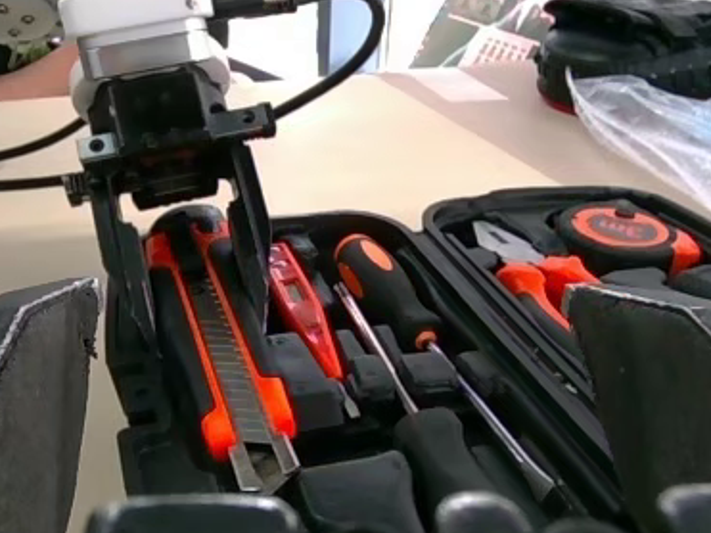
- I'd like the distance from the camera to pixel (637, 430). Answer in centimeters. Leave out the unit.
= 8.8
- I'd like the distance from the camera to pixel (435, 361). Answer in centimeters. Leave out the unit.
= 28.0
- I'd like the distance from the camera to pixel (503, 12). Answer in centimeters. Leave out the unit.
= 104.4
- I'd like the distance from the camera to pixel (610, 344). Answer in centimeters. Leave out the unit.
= 9.5
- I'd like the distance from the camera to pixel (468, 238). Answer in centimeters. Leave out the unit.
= 39.0
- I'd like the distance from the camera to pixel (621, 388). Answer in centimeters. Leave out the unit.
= 9.2
